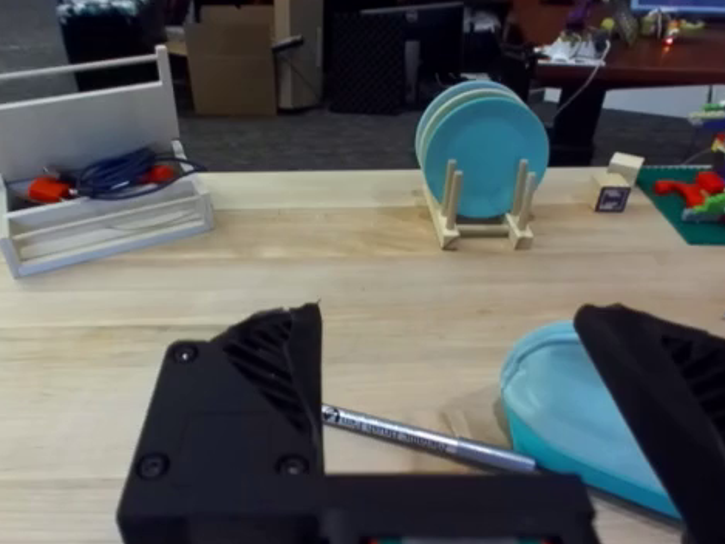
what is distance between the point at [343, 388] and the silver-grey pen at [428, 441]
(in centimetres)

Around 7.1 cm, point to point.

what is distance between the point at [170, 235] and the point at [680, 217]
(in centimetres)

Around 50.4 cm, point to point.

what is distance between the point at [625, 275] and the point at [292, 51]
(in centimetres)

Around 284.5 cm, point to point.

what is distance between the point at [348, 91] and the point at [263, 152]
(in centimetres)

Around 71.5 cm, point to point.

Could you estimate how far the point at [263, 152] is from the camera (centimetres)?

The depth is 275.3 cm.

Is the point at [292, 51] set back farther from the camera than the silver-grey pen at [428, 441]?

Yes

